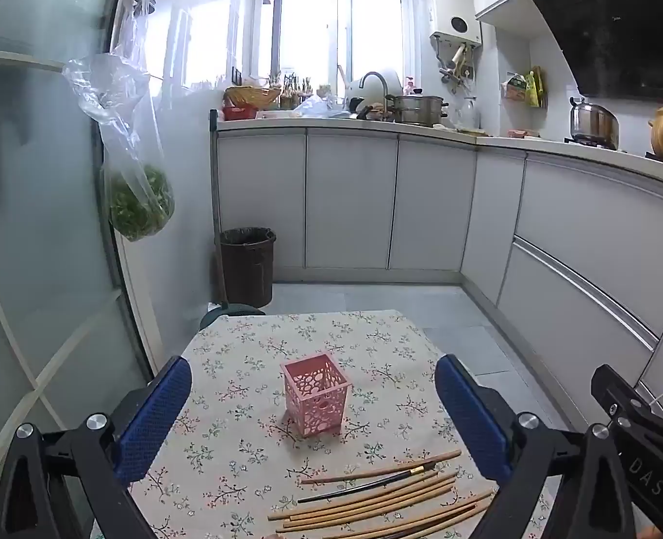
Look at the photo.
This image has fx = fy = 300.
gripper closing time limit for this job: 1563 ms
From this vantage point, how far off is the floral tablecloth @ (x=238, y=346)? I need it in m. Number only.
0.580
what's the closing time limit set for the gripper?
1563 ms
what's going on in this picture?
a robot or hand-held gripper with blue pads is facing a table in a kitchen, with a small holder and some chopsticks laid out on a patterned cloth.
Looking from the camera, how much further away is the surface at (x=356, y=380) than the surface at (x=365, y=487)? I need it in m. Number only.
0.195
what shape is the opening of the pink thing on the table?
roughly square
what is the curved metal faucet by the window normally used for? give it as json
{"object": "faucet", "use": "running water for washing and rinsing"}
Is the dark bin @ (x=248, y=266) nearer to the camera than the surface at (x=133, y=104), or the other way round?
surface at (x=133, y=104)
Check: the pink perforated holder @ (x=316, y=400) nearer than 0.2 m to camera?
no
